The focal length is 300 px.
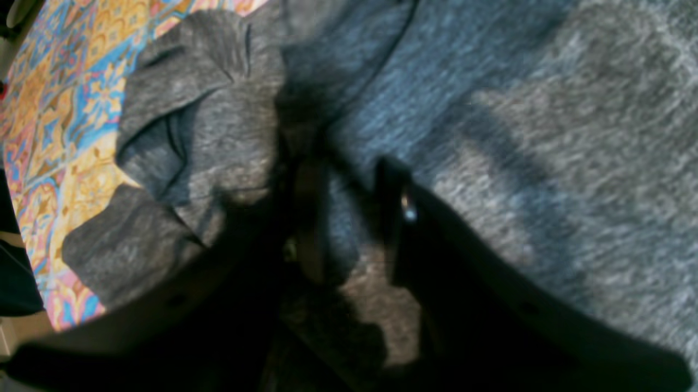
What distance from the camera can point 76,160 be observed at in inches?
9.30

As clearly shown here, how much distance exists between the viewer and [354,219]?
0.103 metres

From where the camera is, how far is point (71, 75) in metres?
0.280

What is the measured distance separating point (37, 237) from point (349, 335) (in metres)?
0.298

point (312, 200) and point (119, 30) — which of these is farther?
point (119, 30)

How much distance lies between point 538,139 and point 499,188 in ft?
0.069

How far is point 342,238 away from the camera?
0.103 meters

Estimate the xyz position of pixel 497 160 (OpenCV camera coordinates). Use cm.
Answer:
(4.4, -1.1, 8.9)

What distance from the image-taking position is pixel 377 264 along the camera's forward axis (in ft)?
0.323

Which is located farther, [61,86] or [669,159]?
[61,86]

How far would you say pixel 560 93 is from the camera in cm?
9.5

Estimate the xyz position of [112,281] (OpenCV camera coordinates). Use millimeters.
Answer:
(-108, 39, 135)

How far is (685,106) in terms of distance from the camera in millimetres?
81

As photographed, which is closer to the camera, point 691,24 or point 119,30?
point 691,24

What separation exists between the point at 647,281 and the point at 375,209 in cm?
7.6

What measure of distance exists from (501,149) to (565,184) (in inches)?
0.86

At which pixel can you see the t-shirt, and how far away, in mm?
(545, 136), 92 mm

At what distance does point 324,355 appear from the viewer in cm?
9.8

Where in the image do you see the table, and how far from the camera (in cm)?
(71, 81), 27.7 cm
